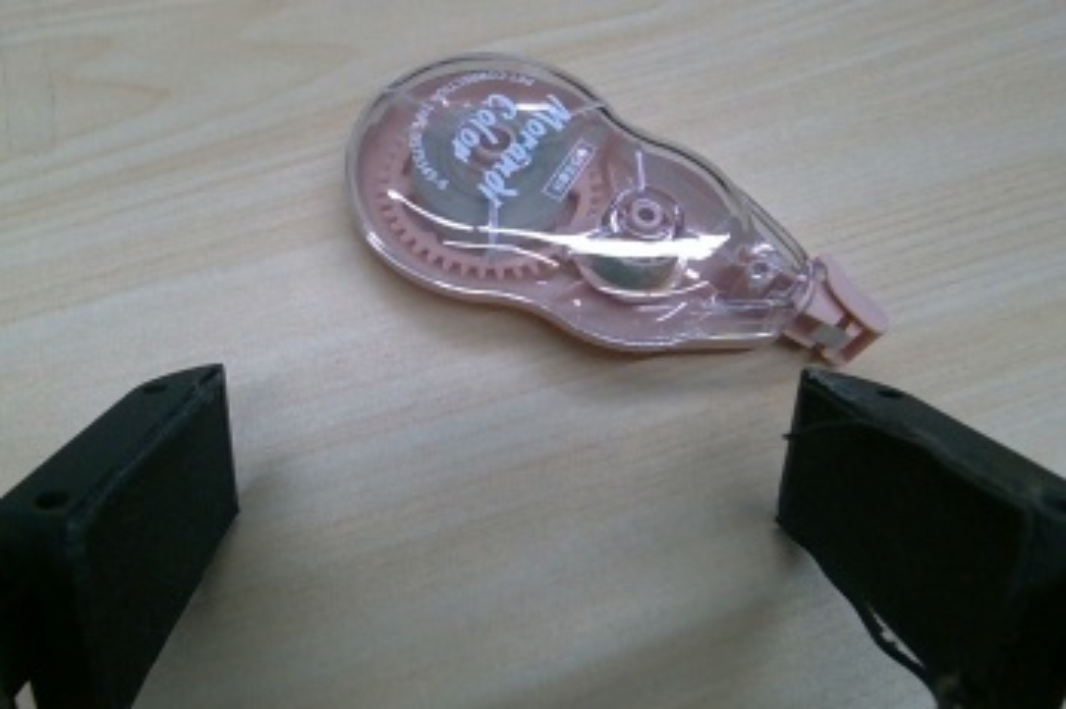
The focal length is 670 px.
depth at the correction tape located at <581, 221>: 0.112 meters
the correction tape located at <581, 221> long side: 0.093 meters
